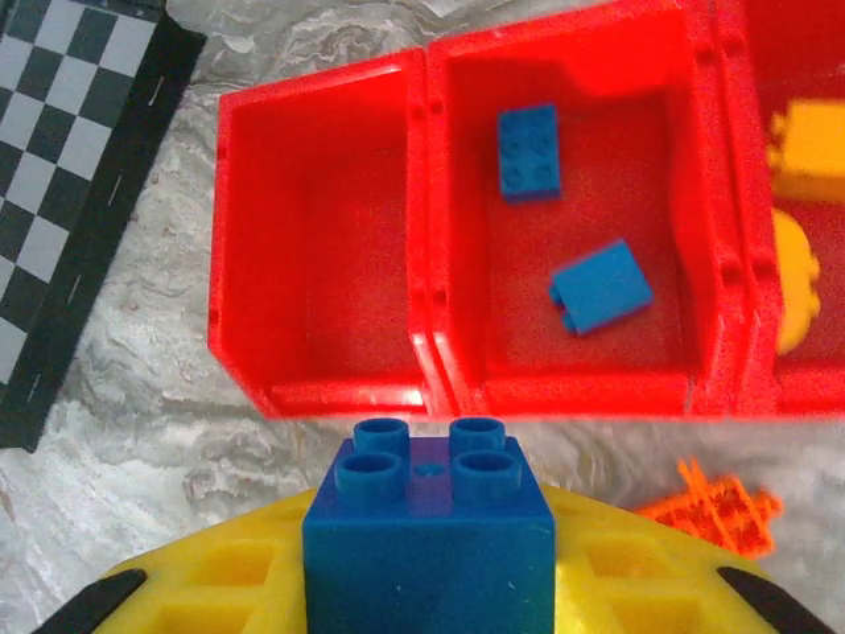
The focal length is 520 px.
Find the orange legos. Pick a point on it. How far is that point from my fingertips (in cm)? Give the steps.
Where the fingertips would meet: at (430, 512), depth ≈ 9.3 cm
Orange legos: at (810, 152), depth ≈ 22.3 cm
Forward = object depth − fingertip depth = 22.3 − 9.3 = 13.0 cm
Right of the fingertips ≈ 16.8 cm
Down from the fingertips ≈ -10.8 cm
Straight-line distance = √(forward² + right² + down²) = √(13.0² + 16.8² + (-10.8)²) = 23.8 cm
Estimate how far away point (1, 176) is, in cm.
39.6
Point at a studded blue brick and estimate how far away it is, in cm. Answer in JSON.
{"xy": [427, 542], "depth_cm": 6.1}
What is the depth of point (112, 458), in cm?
37.8
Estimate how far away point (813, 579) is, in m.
0.233
